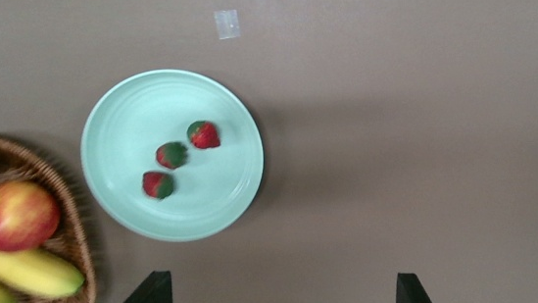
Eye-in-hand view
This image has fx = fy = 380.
### A vertical line starts at the photo's centre and slides sideways. To cross the mint-green plate seen at (146, 112) before reaching a side edge, which way should it slide, right or left?
left

### If only a small patch of counter is free, is the red strawberry seen at (201, 132) the worse one to put there rather than the mint-green plate seen at (146, 112)?
no

### Compared with the red strawberry seen at (201, 132), is the mint-green plate seen at (146, 112) the object that calls for a narrower grip from the robot hand?
no

